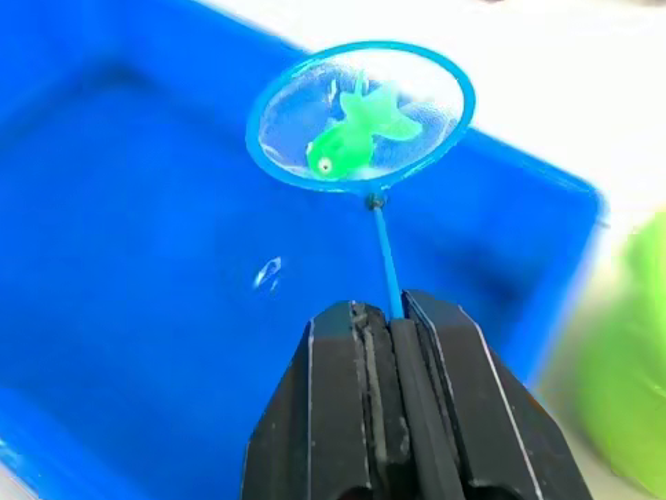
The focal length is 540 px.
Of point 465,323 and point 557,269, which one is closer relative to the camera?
point 465,323

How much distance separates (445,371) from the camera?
0.215ft

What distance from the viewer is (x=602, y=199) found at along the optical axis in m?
0.20

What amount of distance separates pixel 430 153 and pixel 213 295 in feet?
0.39

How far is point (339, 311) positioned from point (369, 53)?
12.9 centimetres

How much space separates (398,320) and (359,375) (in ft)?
0.05

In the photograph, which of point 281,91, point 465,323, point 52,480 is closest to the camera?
point 465,323

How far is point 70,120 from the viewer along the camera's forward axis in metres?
0.29

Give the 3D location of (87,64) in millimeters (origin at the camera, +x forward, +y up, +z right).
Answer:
(293, 99, -131)

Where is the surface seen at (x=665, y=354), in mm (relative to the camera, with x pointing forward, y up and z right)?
(151, -30, 96)

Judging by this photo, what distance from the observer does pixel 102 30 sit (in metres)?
0.29

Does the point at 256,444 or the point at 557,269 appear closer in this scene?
the point at 256,444

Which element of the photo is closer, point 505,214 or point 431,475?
point 431,475

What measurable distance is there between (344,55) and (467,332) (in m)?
0.14

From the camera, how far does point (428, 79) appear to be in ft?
0.59

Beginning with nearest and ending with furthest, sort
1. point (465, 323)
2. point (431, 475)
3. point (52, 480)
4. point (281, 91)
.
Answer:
point (431, 475) < point (465, 323) < point (52, 480) < point (281, 91)

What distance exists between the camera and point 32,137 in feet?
0.93

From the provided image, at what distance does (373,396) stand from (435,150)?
12.3 cm

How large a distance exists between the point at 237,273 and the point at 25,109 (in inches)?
5.54

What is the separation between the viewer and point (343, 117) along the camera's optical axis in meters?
0.18

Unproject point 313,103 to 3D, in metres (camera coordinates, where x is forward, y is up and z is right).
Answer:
(0.186, 0.049, -0.007)

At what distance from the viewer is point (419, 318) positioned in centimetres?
8.0

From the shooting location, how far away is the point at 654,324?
0.16 meters
